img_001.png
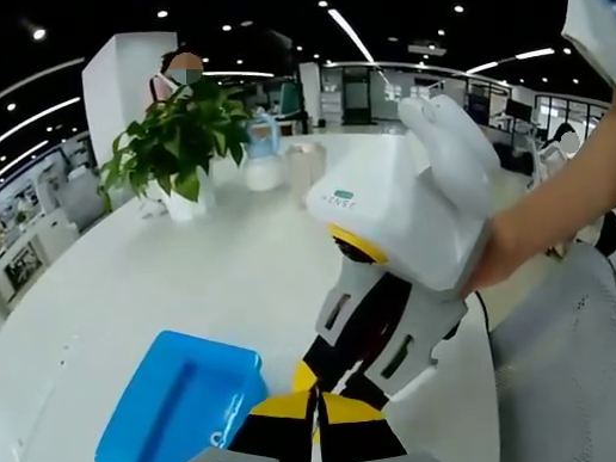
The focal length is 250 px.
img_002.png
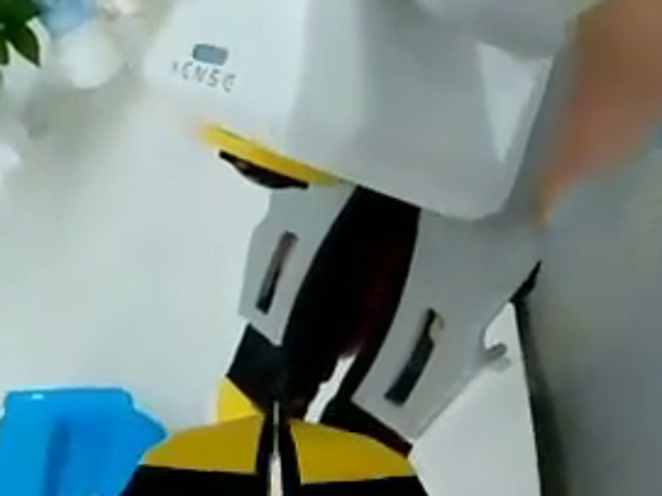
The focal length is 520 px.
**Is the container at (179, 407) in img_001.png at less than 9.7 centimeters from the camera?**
No.

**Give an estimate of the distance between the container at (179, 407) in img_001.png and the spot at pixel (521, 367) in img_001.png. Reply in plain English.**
About 36.7 centimeters, straight-line.

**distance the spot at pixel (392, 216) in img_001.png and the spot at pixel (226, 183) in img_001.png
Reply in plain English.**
Estimated: 80.6 centimeters.

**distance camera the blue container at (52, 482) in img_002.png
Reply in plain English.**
I'd estimate 32.3 centimeters.

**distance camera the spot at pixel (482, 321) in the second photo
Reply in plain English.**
It's roughly 11.7 centimeters from the lens.

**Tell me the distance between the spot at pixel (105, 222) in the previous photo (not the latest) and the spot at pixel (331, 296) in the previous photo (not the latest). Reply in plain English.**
Close to 97.4 centimeters.

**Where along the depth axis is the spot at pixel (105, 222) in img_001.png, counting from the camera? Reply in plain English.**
73.3 centimeters or so.

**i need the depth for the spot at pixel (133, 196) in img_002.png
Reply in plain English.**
About 49.3 centimeters.

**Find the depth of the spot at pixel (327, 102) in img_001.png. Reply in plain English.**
Maybe 540.1 centimeters.

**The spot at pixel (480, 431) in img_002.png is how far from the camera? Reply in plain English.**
The depth is 27.6 centimeters.

